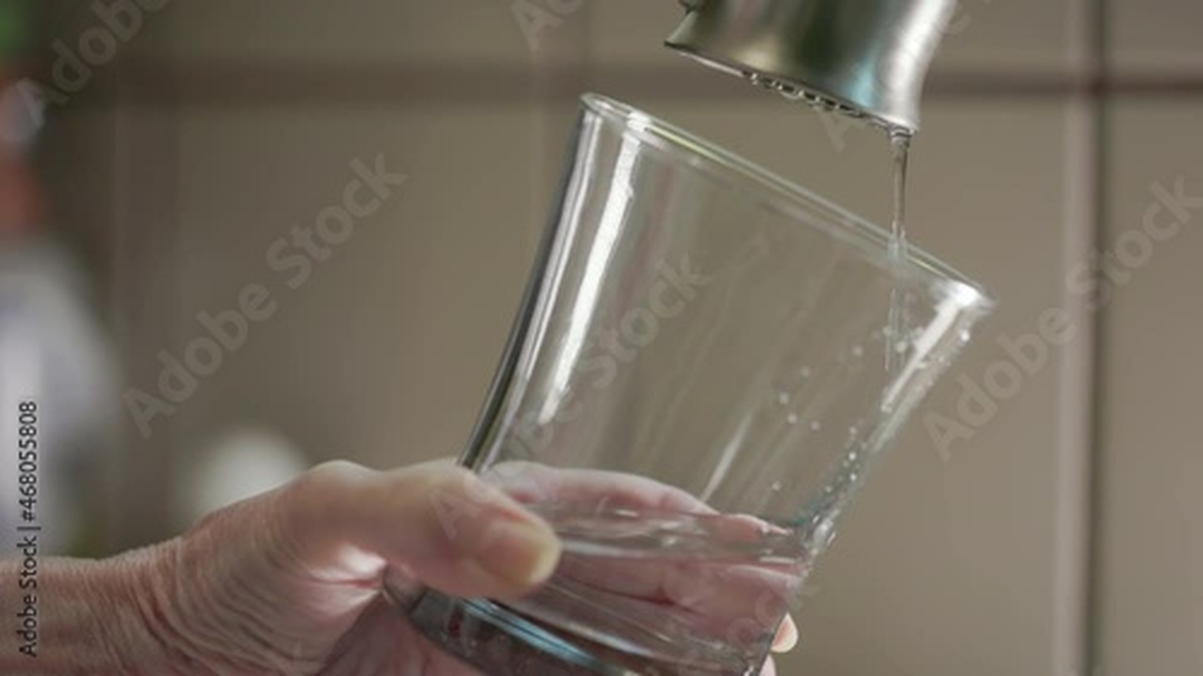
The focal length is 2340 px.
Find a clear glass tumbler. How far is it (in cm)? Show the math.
Position in the image: (691, 405)
Endpoints: (571, 669), (787, 184)
Size in the image = √((787 − 571)² + (669 − 184)²) = 531 px
True size ≈ 9.8 cm
Distance = focal length × true size ÷ size in the image = 2340 × 9.8 ÷ 531 = 43.2 cm
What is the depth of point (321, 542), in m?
0.460
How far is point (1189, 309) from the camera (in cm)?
62.1
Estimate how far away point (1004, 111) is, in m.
0.632
